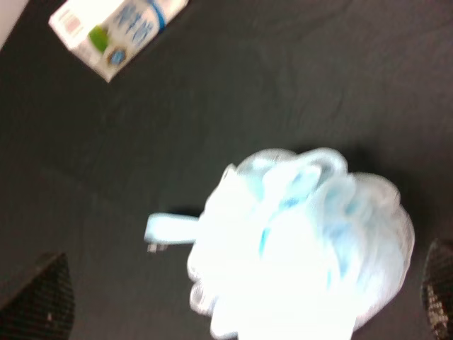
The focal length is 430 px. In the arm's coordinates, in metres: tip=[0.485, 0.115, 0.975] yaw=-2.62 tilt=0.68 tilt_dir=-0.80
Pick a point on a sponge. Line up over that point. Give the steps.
Sponge: pixel (305, 241)
Going straight down, the gripper lands at: (281, 278)
Error right in the picture ≈ 0.015 m
Error up in the picture ≈ 0.022 m
Picture right, in the arm's axes = (cos(yaw), sin(yaw)) = (cos(-2.62), sin(-2.62)) = (-0.867, -0.498)
Picture up, in the arm's axes = (-sin(yaw), cos(yaw)) = (0.498, -0.867)
Move = error right × picture right + error up × picture up = 0.015 × (-0.867, -0.498) + 0.022 × (0.498, -0.867) = (-0.002, -0.027) m
Target = tip + move = (0.485, 0.115) + (-0.002, -0.027) = (0.483, 0.088) m
Distance to move = √((-0.002)² + (-0.027)²) = 0.027 m
Already lined up (within 0.02 m)? 0.027 ≥ 0.02, so no
